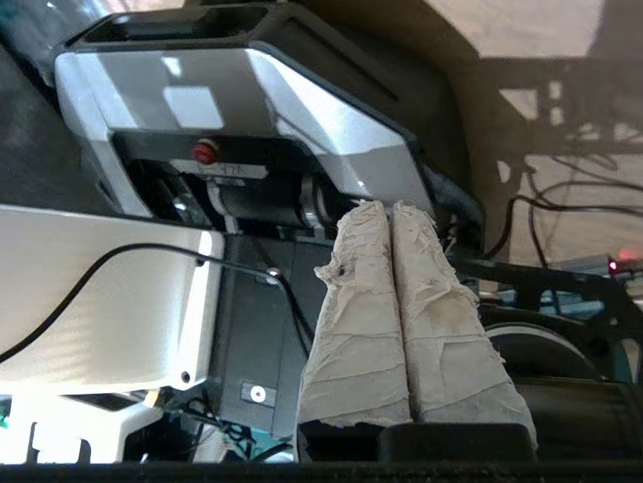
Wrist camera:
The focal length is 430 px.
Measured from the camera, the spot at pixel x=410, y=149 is 400 millimeters away.
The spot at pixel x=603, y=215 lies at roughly 673 millimeters from the camera.
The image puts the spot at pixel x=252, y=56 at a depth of 374 millimeters.
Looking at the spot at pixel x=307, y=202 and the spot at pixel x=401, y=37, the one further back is the spot at pixel x=401, y=37.
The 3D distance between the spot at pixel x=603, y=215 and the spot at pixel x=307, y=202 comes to 516 millimeters.
